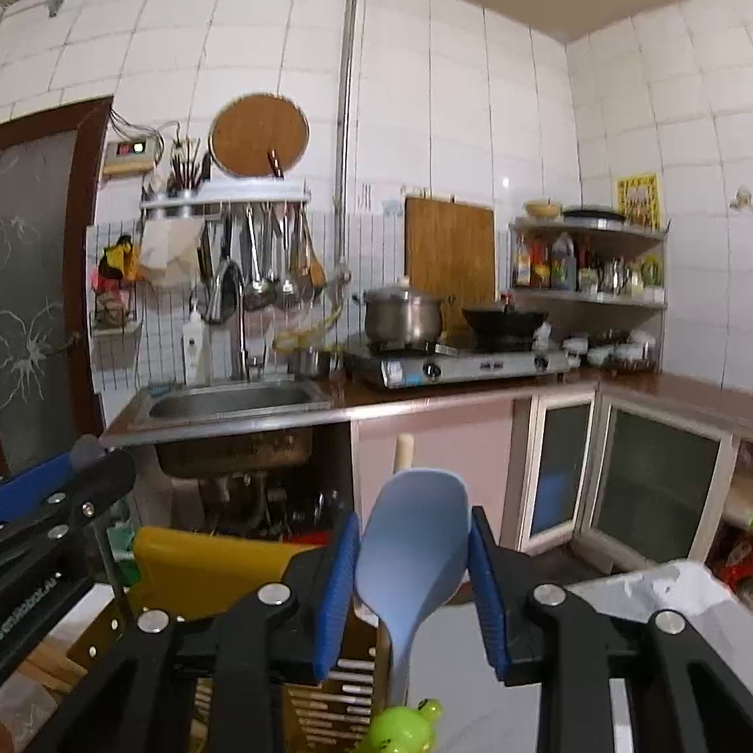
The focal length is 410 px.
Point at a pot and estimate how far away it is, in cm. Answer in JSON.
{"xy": [402, 314], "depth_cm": 117.4}
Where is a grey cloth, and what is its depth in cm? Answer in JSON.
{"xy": [487, 732], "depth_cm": 20.2}
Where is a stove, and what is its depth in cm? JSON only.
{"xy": [413, 365], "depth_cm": 110.2}
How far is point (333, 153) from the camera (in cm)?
130.6
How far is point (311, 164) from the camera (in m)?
1.283
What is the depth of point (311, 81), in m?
1.179
